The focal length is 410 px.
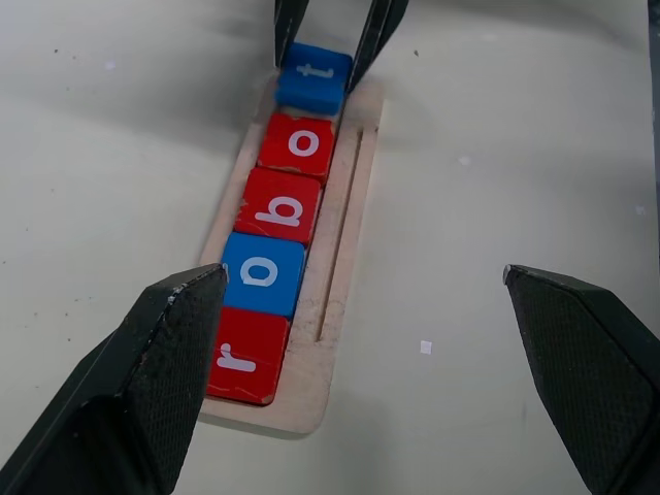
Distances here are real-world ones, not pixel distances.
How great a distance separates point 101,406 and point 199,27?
211 mm

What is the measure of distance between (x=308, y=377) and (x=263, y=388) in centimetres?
1.7

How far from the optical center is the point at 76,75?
19.2cm

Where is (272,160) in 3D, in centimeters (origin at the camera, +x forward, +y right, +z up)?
(17.7, -2.5, 3.9)

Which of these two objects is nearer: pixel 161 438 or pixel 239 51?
pixel 161 438

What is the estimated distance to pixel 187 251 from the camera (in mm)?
161

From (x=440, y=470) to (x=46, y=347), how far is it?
14.4 cm

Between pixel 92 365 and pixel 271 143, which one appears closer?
pixel 92 365

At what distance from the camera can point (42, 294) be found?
151 mm

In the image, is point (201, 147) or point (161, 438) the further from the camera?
point (201, 147)

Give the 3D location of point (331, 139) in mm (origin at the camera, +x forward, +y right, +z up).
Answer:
(184, 1, 49)

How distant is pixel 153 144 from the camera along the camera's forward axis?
0.589 feet

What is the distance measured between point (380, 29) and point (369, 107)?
0.036 meters

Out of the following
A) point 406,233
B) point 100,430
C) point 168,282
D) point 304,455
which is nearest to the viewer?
point 100,430

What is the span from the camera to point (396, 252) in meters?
0.172

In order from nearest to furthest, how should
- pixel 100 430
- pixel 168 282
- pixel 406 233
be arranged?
pixel 100 430, pixel 168 282, pixel 406 233

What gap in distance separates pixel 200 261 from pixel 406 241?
85mm

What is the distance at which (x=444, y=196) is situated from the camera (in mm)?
186

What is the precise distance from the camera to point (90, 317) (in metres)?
0.149

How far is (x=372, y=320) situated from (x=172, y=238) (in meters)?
0.086

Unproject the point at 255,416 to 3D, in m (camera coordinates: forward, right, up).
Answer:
(0.140, -0.026, -0.058)

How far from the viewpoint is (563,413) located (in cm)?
7.9

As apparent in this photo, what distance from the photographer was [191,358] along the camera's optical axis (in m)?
0.078
